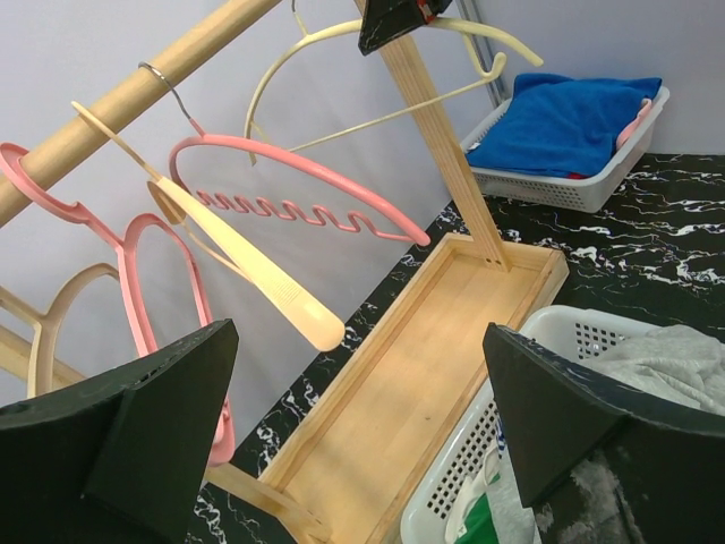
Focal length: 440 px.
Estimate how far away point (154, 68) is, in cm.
36.5
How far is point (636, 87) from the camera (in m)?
0.76
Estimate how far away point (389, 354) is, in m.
0.79
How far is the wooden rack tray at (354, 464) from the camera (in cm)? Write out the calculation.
Physical size: about 53.2 cm
Opposite edges: (320, 519), (529, 246)
Apparent size = sqrt((529 - 320)^2 + (519 - 246)^2) = 344 px
Distance = focal length * physical size / apparent size = 440 * 53.2 / 344 = 68.0 cm
